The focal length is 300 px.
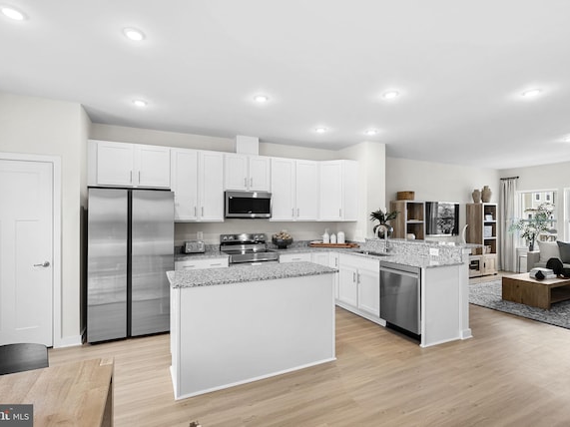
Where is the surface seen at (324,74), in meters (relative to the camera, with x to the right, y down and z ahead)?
(0.36, -1.27, 2.71)

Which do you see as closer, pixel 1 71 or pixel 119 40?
pixel 119 40

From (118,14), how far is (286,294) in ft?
7.96

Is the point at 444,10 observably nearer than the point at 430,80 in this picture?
Yes

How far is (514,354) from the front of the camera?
3101mm

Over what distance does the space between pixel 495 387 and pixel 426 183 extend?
524 centimetres

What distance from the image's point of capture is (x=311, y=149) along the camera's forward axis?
18.3 ft

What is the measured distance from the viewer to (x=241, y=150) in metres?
4.70

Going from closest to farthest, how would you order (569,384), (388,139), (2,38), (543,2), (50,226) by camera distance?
(543,2) < (2,38) < (569,384) < (50,226) < (388,139)

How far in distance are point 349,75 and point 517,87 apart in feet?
5.65

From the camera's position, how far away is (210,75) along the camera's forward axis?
2.74 m

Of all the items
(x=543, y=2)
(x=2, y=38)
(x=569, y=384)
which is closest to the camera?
(x=543, y=2)

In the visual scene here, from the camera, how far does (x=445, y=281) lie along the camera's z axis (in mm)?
3430

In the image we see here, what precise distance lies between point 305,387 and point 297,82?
8.99 ft

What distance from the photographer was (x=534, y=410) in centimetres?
221

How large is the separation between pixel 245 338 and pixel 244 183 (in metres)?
2.61

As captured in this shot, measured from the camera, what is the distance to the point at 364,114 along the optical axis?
3753mm

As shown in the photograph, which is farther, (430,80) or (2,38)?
(430,80)

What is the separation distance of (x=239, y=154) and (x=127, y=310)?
103 inches

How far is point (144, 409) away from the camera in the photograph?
220cm

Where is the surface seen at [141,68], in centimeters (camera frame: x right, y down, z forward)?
(-126, -127, 260)

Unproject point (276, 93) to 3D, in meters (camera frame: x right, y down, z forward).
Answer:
(-0.10, -1.27, 3.14)

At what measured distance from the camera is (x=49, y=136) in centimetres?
324
